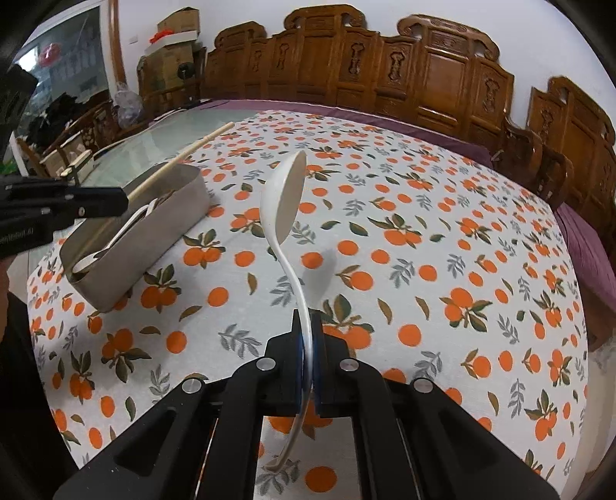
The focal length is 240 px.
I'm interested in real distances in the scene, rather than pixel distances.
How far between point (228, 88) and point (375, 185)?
170.9cm

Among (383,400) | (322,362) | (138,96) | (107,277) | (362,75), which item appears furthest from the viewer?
(138,96)

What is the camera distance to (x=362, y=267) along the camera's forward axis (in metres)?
0.224

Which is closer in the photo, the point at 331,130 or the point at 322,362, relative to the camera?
the point at 322,362

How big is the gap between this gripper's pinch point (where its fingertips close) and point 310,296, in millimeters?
74

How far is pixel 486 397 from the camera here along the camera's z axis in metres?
0.130

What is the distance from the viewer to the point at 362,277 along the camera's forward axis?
216 mm

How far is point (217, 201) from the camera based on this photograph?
30.0cm

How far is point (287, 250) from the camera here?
0.239 meters

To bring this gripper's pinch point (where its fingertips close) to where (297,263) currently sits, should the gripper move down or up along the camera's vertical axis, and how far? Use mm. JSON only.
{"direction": "up", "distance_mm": 33}

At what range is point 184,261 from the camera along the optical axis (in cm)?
23.2

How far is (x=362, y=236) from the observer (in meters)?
0.251

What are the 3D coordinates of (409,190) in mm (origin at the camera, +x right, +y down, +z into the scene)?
(151, -102, 315)

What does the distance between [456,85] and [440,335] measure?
3.865 ft

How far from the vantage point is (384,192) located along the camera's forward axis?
308mm

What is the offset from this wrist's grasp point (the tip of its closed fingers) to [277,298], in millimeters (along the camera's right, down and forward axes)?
(-26, -3, 74)

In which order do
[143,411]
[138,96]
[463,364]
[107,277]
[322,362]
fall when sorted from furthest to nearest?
[138,96], [107,277], [463,364], [143,411], [322,362]

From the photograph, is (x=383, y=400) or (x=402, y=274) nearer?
(x=383, y=400)

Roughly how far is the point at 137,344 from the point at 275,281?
147 mm

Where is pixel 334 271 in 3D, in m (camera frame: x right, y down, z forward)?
(0.026, 0.011, 0.220)

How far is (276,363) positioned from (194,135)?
2.145 ft

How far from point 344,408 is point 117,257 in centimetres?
23.6

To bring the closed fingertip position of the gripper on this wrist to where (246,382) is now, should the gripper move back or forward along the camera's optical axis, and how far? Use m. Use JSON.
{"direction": "back", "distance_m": 0.061}

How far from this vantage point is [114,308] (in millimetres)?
189

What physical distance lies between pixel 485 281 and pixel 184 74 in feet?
6.641

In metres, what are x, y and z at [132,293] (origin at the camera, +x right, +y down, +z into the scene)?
(-0.186, 0.036, 0.202)

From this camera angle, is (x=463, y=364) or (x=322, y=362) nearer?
(x=322, y=362)
